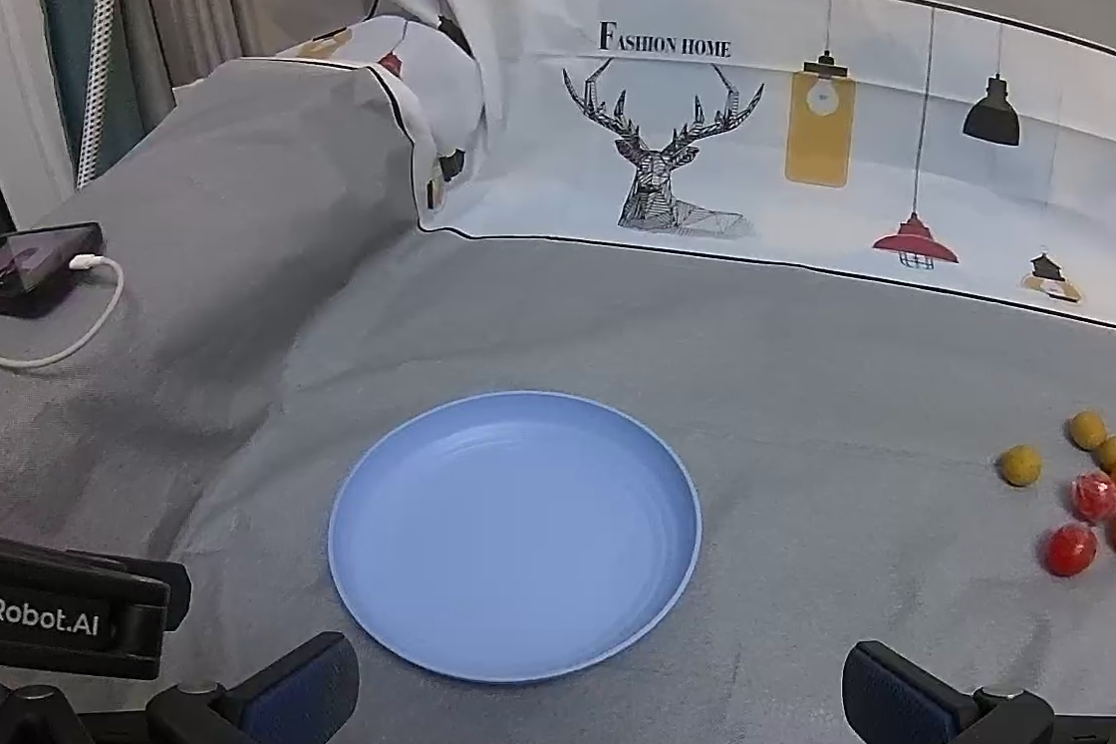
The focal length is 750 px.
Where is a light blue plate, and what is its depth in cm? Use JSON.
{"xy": [507, 536], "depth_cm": 41.0}
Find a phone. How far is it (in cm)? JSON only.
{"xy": [20, 274], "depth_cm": 32.0}
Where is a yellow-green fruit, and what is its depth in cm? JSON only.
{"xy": [1021, 463], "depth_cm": 42.5}
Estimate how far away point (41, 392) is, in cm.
30.0
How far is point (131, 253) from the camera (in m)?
0.363
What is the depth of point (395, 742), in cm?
33.2
